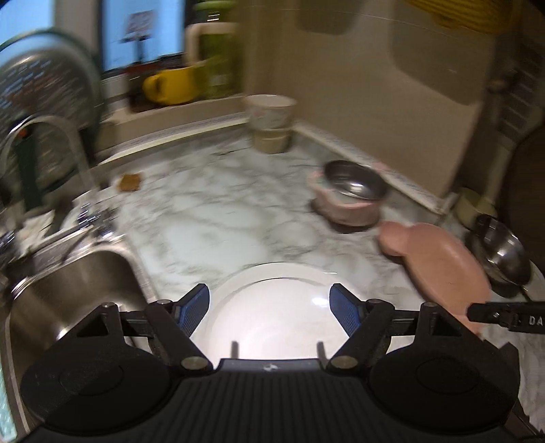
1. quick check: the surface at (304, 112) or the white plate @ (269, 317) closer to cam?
white plate @ (269, 317)
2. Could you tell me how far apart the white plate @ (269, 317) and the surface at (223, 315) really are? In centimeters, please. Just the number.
5.7
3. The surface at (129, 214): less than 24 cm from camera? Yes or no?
no
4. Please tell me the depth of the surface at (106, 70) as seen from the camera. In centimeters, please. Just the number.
38.9
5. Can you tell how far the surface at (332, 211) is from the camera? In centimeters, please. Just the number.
39.5
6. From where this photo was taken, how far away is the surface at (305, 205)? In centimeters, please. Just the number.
48.6
